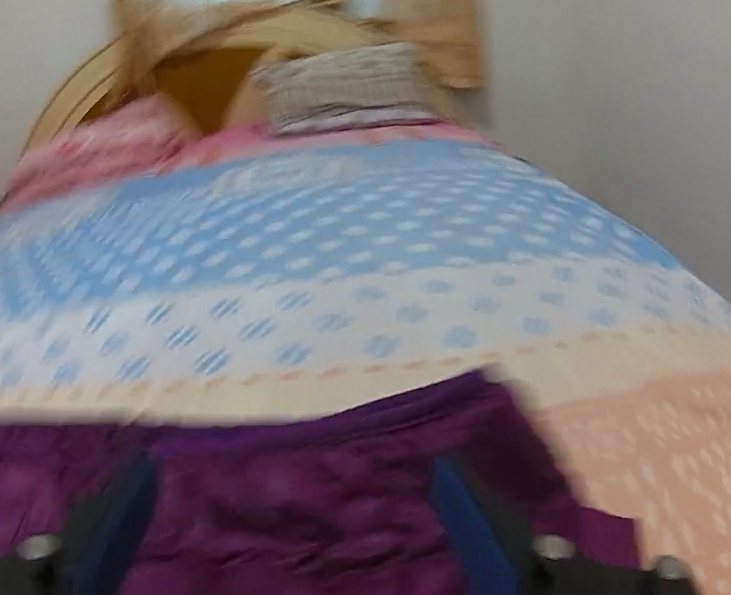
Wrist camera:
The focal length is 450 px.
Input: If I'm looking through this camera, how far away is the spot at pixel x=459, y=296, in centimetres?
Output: Approximately 43.5 centimetres.
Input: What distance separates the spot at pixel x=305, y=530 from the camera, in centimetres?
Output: Looks like 19.0 centimetres.
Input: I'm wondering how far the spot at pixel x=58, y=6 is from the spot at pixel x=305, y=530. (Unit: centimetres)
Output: My estimate is 202.3 centimetres.
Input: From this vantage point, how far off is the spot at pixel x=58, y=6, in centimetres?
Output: It's 121.3 centimetres away.
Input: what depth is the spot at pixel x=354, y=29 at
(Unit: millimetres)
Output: 1459 millimetres or so.
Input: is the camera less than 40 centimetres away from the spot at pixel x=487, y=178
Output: No
